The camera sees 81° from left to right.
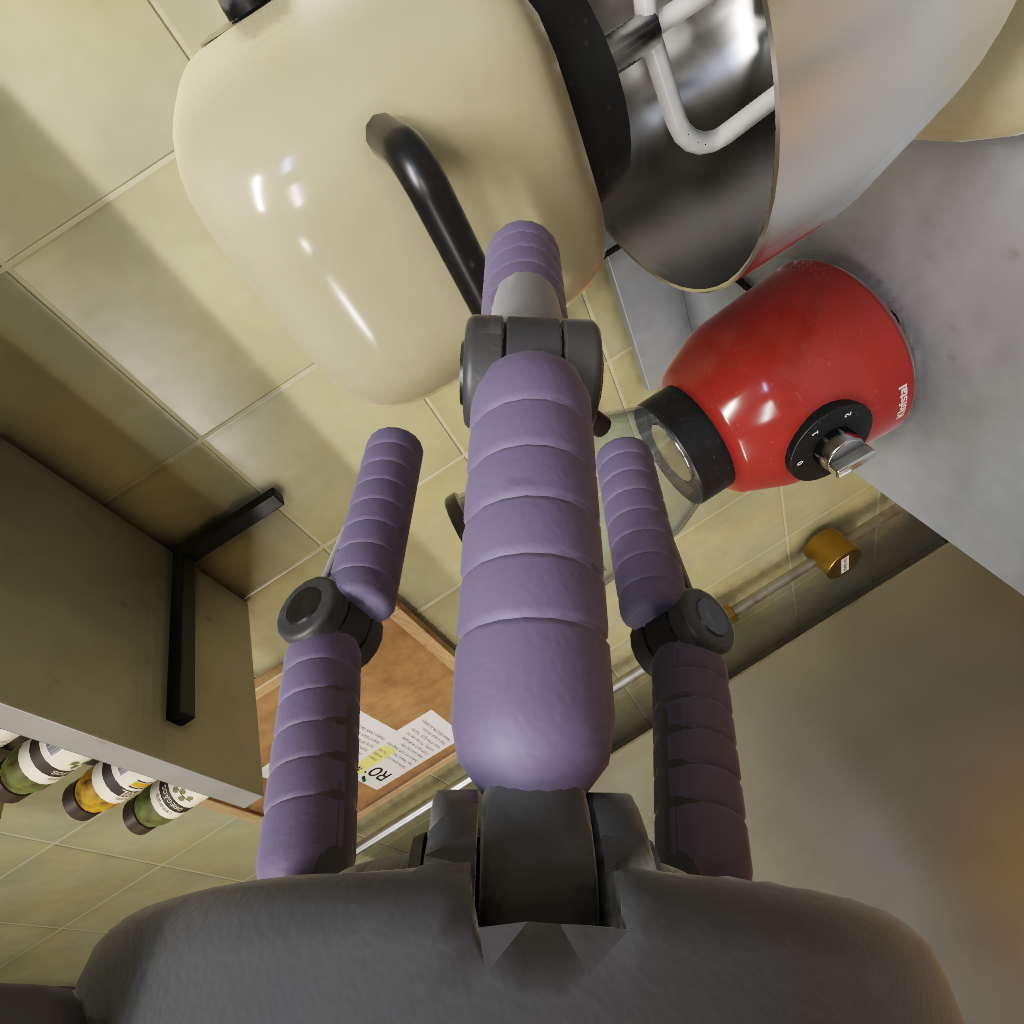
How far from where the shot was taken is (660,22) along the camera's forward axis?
0.754ft

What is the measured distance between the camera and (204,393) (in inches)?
24.40

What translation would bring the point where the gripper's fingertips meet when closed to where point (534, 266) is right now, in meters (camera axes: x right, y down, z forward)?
(0.003, -0.020, -0.036)

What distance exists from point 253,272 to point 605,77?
0.132 metres

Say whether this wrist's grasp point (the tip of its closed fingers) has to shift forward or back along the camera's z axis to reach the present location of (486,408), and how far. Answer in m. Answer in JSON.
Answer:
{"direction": "back", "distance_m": 0.066}

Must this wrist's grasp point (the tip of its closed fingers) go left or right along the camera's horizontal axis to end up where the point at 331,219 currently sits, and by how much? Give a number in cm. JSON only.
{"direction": "left", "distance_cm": 5.2}

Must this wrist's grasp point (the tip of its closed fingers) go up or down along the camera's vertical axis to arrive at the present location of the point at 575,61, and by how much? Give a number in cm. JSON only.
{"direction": "up", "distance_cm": 12.7}

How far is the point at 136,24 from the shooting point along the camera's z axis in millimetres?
439

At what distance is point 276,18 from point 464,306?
4.63 inches

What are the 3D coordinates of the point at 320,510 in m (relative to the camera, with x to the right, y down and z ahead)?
(-0.244, -0.002, 0.763)

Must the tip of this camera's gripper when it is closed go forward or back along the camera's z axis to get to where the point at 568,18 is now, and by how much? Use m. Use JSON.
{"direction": "forward", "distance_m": 0.061}

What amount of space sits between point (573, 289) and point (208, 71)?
0.141 metres

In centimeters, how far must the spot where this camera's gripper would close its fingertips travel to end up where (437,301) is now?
8.8

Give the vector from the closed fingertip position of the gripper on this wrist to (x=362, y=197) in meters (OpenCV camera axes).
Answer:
(-0.043, -0.071, 0.041)

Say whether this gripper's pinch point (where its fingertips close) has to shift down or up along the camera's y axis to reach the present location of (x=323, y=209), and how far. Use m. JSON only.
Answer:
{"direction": "up", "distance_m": 0.067}

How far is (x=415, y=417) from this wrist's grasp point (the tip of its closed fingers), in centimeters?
62.1

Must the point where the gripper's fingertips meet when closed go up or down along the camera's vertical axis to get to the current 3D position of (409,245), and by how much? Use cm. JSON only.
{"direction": "up", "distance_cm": 6.3}

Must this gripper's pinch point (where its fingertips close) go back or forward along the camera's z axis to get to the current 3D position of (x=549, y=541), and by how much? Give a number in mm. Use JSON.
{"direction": "back", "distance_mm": 77}

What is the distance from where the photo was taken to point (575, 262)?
21.0 centimetres

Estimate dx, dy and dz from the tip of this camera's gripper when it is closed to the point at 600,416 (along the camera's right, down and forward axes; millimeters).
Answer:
(68, -55, 330)
